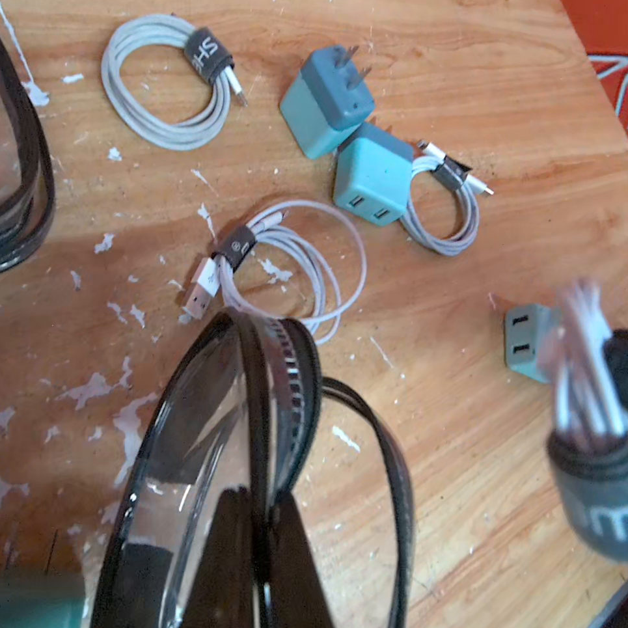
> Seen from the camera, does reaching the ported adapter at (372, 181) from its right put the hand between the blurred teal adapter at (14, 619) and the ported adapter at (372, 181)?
No.
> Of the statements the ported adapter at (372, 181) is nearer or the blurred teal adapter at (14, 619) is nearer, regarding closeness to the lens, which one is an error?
The ported adapter is nearer.
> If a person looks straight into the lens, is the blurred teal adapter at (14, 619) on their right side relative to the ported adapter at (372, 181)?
Yes.
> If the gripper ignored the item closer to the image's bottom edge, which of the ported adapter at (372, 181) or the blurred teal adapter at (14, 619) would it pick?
The ported adapter.
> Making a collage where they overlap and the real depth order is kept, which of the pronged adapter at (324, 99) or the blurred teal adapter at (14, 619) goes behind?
The pronged adapter.
